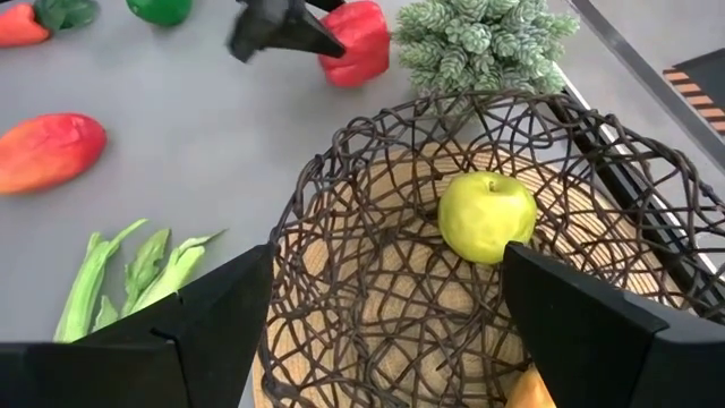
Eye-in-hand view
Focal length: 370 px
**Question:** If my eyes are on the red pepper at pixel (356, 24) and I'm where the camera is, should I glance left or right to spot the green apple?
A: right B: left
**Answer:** A

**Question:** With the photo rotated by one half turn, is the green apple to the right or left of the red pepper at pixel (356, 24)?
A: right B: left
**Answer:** B

